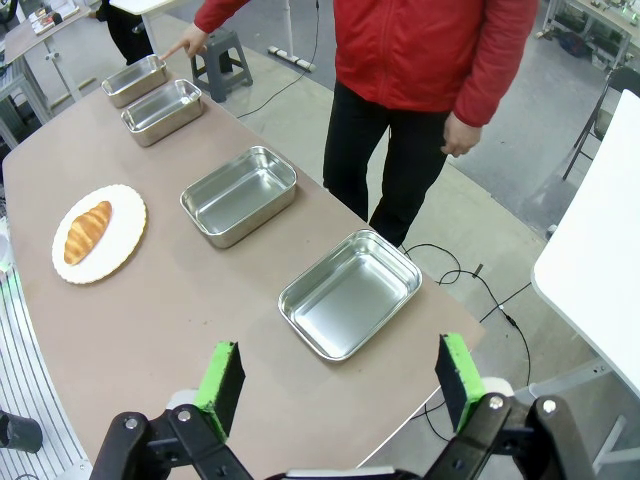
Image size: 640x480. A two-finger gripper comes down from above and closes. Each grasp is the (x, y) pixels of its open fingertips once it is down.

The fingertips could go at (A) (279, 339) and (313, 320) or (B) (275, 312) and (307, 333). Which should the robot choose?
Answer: A

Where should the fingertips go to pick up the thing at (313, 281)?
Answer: [[366, 326], [381, 342]]

